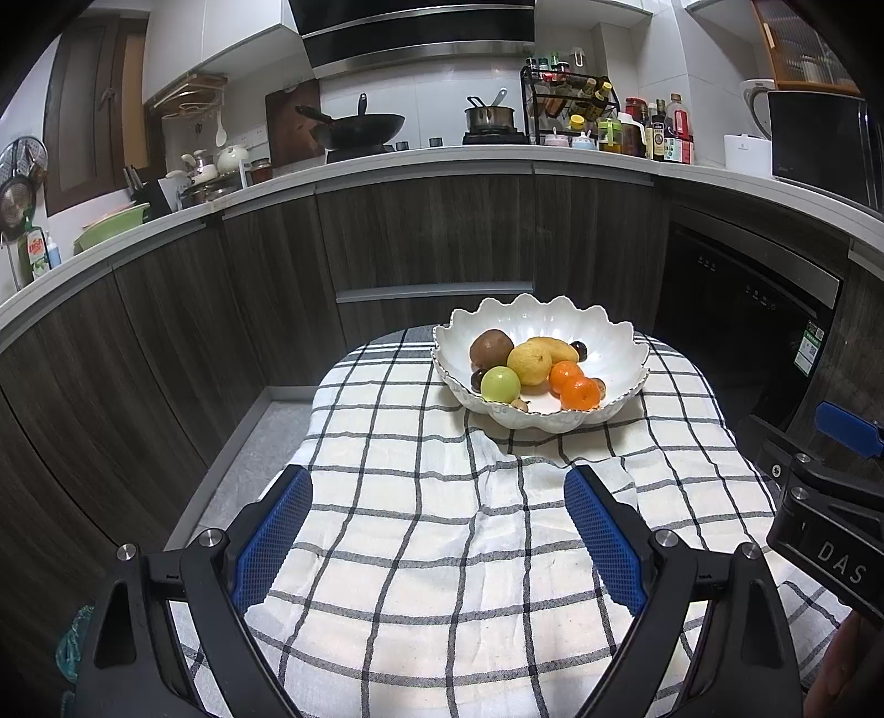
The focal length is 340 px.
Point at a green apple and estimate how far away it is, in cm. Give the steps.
Position in the image: (500, 383)
Edges: (481, 382), (520, 387)
Size in pixels = √((520 - 481)² + (387 - 382)²) = 39 px
True size ≈ 4.7 cm
Distance = focal length · true size / size in pixels = 340 · 4.7 / 39 = 41.0 cm
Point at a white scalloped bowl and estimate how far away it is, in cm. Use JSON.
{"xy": [601, 337], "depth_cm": 46.5}
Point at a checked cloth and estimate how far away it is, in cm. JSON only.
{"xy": [431, 530], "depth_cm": 28.3}
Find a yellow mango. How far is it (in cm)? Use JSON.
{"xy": [561, 347], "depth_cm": 44.5}
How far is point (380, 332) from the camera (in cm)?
105.2
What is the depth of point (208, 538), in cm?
6.3
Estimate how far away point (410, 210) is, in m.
0.832
